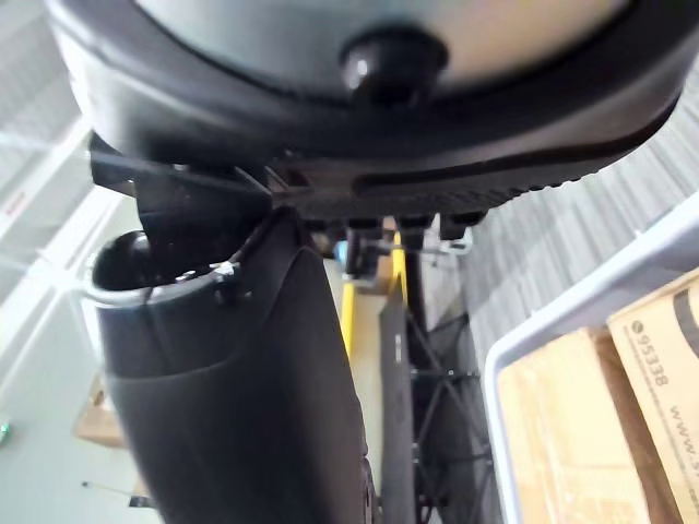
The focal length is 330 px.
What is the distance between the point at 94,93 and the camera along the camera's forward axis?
5.7 cm

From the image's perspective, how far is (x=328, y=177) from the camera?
0.073 m

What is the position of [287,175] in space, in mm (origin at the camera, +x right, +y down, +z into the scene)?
(-15, -20, 71)

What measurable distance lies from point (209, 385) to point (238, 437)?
0.064 feet

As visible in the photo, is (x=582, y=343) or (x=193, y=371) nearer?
(x=193, y=371)

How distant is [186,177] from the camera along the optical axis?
0.071 meters

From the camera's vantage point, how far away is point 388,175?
73mm

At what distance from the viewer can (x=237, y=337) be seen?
0.296 feet

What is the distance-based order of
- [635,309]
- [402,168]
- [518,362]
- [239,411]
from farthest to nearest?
1. [518,362]
2. [635,309]
3. [239,411]
4. [402,168]

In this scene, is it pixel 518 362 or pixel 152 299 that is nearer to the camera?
pixel 152 299

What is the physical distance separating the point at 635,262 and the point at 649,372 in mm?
74

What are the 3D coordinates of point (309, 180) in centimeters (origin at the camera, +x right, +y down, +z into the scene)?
(-1.0, -1.9, 7.4)

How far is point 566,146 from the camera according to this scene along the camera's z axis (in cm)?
7.0

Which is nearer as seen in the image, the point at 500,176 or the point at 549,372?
the point at 500,176

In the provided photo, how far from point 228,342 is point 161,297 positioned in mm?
20

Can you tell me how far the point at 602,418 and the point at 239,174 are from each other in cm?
28.1

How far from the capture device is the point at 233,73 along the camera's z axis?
0.187 ft

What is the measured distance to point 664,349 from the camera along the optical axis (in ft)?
0.626

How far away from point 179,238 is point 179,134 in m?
0.023

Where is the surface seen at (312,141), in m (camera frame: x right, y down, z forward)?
(-0.008, -0.024, 0.063)

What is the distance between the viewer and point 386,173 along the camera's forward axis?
7.1cm

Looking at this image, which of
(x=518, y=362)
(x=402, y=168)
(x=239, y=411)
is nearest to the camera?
(x=402, y=168)
